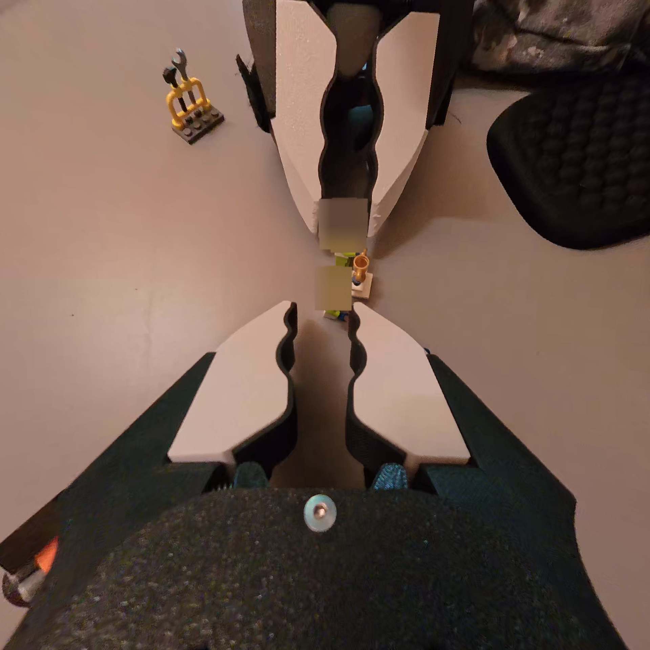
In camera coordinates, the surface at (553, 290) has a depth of 0.185 metres.
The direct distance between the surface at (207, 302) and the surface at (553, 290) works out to 0.226 metres.
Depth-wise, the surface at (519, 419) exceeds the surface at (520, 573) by 0.119 metres.
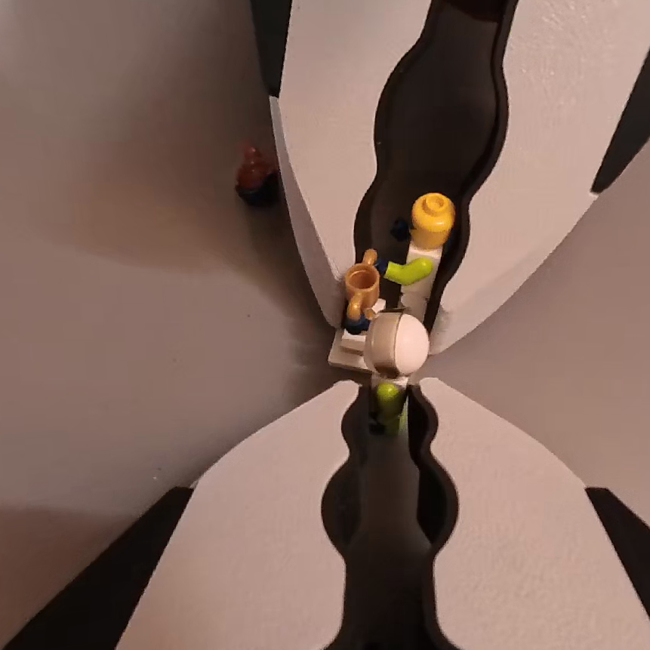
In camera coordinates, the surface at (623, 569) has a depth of 0.072 metres.
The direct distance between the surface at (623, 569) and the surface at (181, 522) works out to 0.062 metres.
